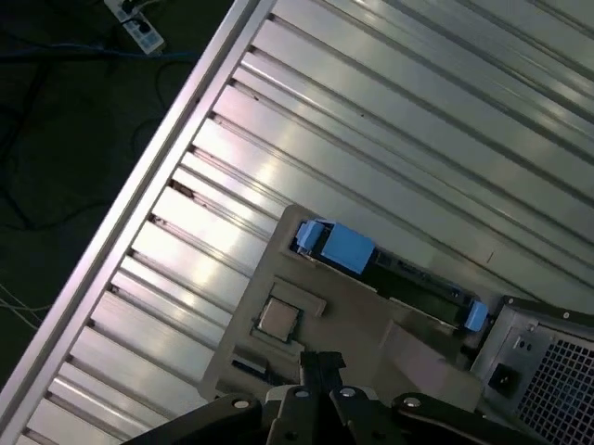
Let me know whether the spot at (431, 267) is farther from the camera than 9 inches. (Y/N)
Y
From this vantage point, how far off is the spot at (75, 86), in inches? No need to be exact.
47
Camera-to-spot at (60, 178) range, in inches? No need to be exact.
46
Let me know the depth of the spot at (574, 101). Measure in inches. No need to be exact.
15
